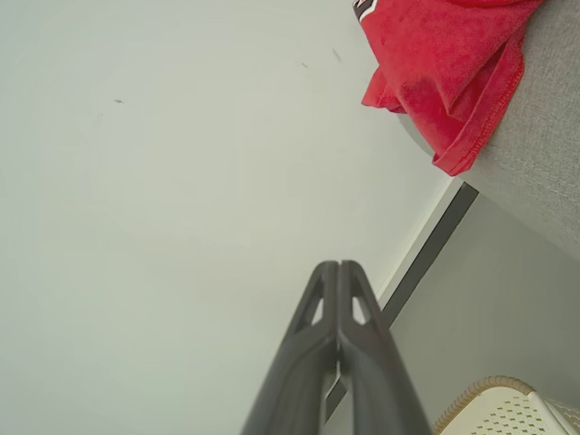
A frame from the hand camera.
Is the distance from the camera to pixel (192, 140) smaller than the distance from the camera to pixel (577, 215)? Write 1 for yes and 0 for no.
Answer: 0
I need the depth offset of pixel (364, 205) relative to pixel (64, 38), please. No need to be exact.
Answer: 124 mm.
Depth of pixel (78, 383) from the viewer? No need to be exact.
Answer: 798 mm.
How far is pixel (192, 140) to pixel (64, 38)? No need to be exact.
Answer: 186 mm.
